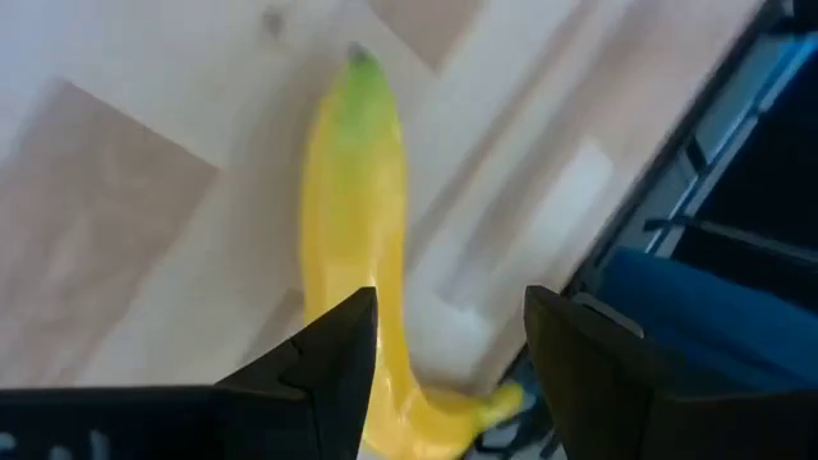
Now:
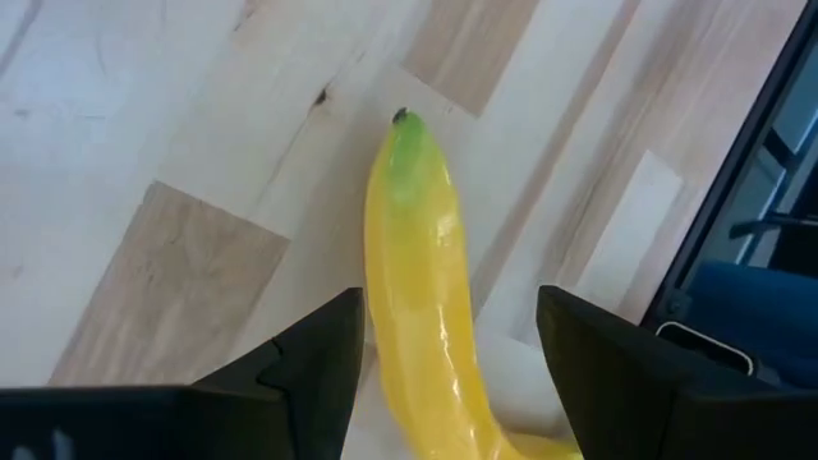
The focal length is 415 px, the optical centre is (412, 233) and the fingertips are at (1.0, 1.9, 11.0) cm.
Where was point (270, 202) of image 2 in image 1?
[201, 126]
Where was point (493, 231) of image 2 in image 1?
[434, 192]
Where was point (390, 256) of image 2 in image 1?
[327, 202]
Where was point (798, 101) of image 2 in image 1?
[719, 117]
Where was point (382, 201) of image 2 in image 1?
[327, 145]
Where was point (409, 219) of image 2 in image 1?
[354, 168]
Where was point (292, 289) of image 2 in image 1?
[218, 223]
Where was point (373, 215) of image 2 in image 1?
[314, 157]
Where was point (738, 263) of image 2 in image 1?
[647, 252]
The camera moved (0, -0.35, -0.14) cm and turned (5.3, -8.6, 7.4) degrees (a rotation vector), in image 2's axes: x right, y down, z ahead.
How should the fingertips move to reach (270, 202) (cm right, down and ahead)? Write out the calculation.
In image 1: (201, 126)
Lens distortion: small
Without the rotation = (201, 126) rotated by (-5.3, 8.6, -7.4) degrees = (268, 193)
Parallax in y = 193 - 202 = -9 px, too small to triangulate
Depth by eye ≈ 14.4 cm
Right of the camera = (x - centre x) * depth / focal length = (270 - 412) * 14.4 / 415 = -4.9 cm
Down from the camera = (y - centre y) * depth / focal length = (202 - 233) * 14.4 / 415 = -1.1 cm
From the fingertips = (right, down, depth) - fingertips = (-4.9, -1.1, 14.4) - (1.0, 1.9, 11.0) = (-5.9, -3.0, 3.4) cm
Between the fingers? no
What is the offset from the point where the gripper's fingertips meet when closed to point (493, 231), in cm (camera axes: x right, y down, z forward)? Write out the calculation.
In image 1: (434, 192)
Lens distortion: small
Without the rotation = (434, 192) rotated by (-5.3, 8.6, -7.4) degrees = (494, 223)
Parallax in y = 223 - 231 = -8 px, too small to triangulate
Depth by eye ≈ 18.0 cm
Right of the camera = (x - centre x) * depth / focal length = (493 - 412) * 18.0 / 415 = 3.5 cm
Down from the camera = (y - centre y) * depth / focal length = (231 - 233) * 18.0 / 415 = -0.1 cm
From the fingertips = (right, down, depth) - fingertips = (3.5, -0.1, 18.0) - (1.0, 1.9, 11.0) = (2.5, -2.0, 7.0) cm
Between the fingers? no
